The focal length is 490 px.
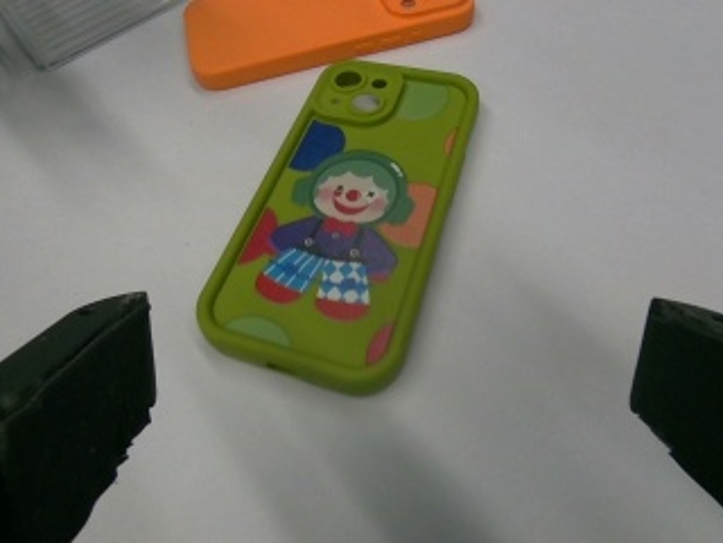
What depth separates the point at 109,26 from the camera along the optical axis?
0.292m

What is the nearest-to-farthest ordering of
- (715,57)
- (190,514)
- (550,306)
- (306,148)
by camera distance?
(190,514) < (550,306) < (306,148) < (715,57)

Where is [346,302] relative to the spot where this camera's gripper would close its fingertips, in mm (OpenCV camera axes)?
(-10, 4, 59)

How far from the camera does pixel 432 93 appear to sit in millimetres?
224

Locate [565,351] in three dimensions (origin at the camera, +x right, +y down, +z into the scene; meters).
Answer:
(0.069, 0.027, 0.169)

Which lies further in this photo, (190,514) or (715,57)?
(715,57)

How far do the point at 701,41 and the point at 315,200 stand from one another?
20.8 centimetres

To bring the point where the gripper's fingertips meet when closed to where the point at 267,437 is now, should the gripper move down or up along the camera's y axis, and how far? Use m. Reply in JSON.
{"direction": "down", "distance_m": 0.049}

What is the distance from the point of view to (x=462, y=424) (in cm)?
15.9

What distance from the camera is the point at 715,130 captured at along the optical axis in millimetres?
215

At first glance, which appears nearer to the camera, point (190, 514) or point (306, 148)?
point (190, 514)

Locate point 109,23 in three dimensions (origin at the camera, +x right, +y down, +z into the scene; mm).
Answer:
(-154, -152, 293)

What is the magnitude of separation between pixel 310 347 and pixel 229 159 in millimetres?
110

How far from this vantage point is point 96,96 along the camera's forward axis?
260mm

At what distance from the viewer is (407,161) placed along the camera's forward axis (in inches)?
8.04

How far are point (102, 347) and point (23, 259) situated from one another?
0.184 metres

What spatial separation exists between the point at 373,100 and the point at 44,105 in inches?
7.24

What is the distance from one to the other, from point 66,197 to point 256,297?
0.393ft

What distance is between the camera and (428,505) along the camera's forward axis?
148 mm

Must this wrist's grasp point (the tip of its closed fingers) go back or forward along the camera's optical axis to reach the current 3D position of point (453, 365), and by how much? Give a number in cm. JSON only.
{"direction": "forward", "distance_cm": 5.7}

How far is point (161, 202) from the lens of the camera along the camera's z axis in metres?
0.218

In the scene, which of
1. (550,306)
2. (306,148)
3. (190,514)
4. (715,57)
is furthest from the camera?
(715,57)

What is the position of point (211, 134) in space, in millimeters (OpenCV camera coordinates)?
(-74, -67, 238)

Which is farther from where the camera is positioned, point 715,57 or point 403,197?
point 715,57

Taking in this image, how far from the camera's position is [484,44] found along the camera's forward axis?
257 millimetres

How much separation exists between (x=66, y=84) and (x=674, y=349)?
310 mm

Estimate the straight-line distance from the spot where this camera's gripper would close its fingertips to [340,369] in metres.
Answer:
0.055
